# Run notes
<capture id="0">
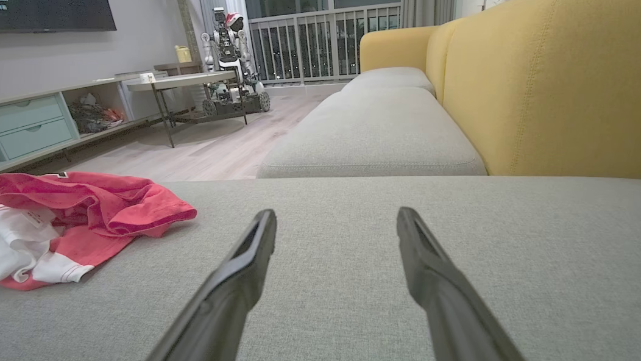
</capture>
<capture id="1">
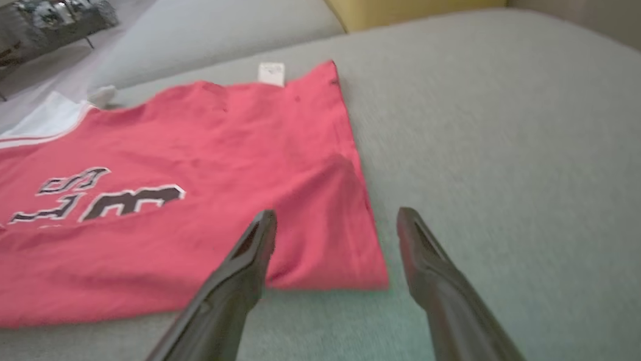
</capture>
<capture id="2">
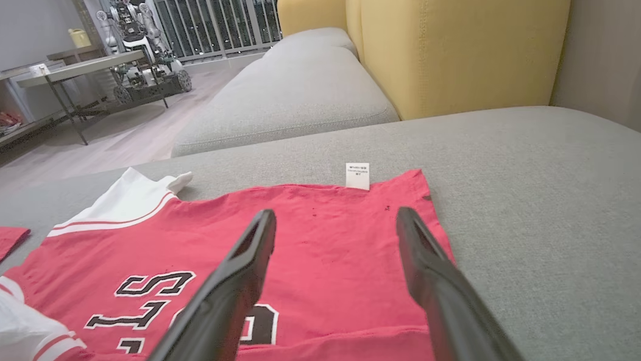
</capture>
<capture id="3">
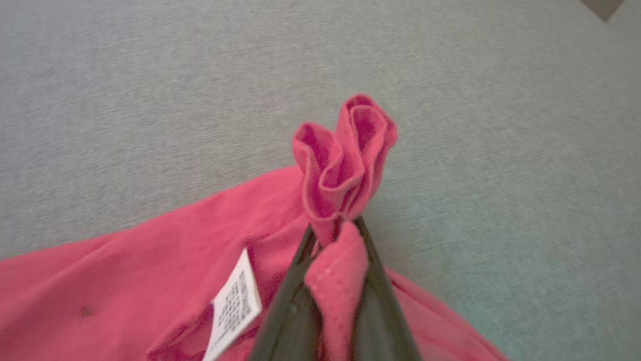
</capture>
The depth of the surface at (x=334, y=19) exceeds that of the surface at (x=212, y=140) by 0.06 m.
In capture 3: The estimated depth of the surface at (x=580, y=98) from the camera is 0.20 m.
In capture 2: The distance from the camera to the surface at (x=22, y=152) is 2.14 m.
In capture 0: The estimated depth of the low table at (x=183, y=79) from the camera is 2.19 m.
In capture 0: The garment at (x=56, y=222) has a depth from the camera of 0.40 m.
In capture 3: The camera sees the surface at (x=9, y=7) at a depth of 0.25 m.
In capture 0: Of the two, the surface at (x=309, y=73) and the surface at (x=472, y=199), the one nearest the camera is the surface at (x=472, y=199).
